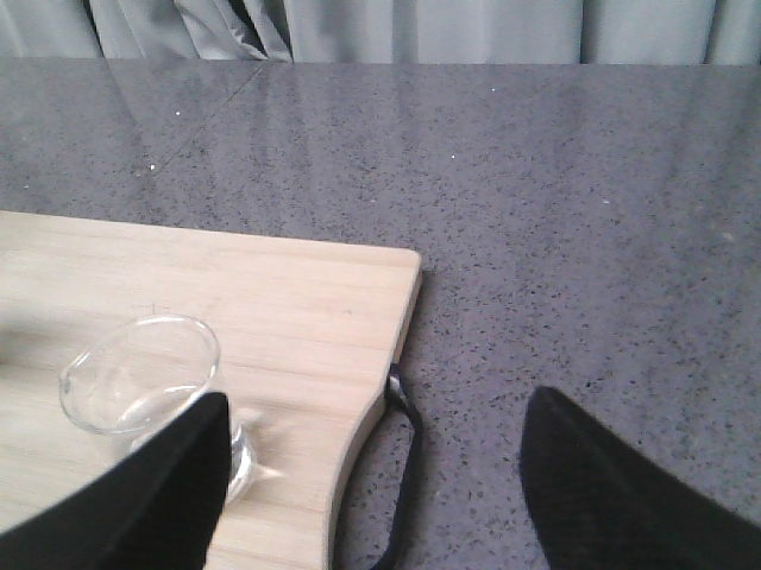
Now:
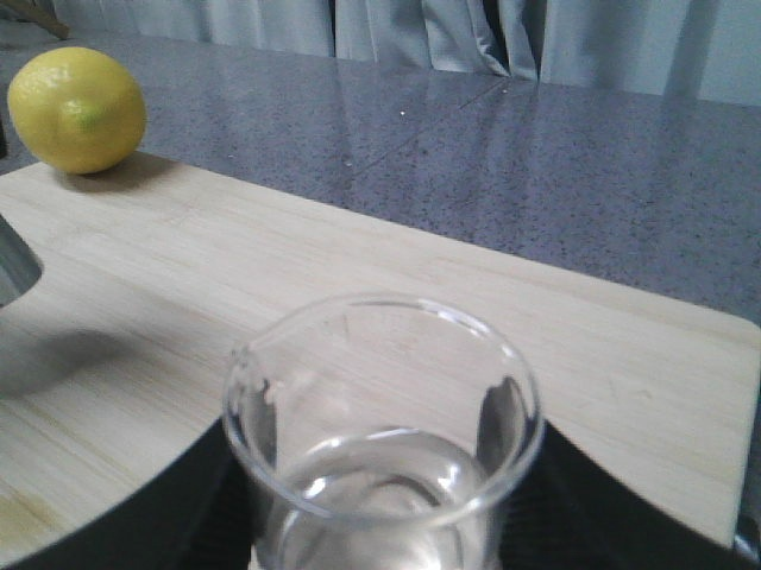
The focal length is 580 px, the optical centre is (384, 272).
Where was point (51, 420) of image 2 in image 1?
out of view
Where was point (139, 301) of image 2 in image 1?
out of view
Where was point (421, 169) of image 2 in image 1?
[201, 168]
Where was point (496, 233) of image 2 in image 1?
[265, 215]
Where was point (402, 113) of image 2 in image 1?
[177, 113]
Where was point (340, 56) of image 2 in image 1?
[108, 55]
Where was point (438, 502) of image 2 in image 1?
hidden
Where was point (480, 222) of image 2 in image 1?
[253, 209]
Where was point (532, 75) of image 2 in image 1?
[286, 57]
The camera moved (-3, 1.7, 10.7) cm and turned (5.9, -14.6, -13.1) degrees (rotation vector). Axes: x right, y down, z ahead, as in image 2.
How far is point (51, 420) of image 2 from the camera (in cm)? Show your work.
In image 1: out of view, so can't triangulate
Depth ≈ 17.7 cm
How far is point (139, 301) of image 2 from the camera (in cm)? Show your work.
In image 1: out of view, so can't triangulate
Depth ≈ 22.6 cm
